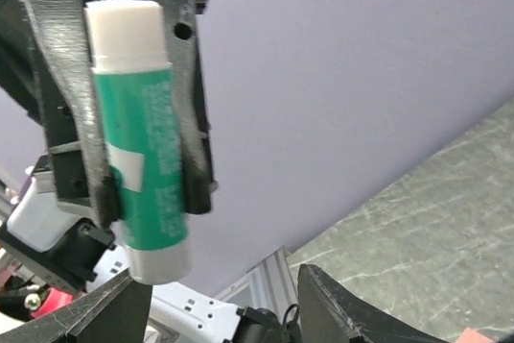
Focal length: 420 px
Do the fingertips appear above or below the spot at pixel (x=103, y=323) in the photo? above
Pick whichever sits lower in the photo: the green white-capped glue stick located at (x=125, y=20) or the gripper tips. the gripper tips
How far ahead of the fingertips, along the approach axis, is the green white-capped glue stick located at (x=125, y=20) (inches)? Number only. 0.5
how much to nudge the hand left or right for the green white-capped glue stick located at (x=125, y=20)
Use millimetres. 21 left
